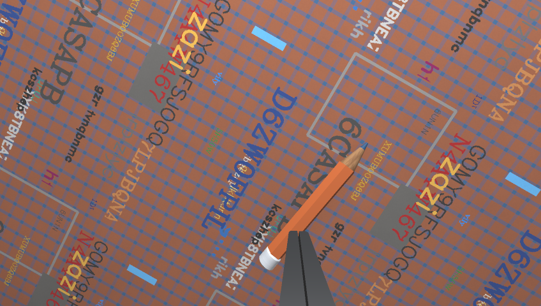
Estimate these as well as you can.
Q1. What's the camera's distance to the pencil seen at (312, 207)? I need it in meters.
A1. 0.11 metres

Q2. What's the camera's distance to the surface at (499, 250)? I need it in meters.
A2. 0.12 metres

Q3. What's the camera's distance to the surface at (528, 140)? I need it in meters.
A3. 0.12 metres

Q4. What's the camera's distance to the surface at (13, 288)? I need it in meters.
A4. 0.14 metres

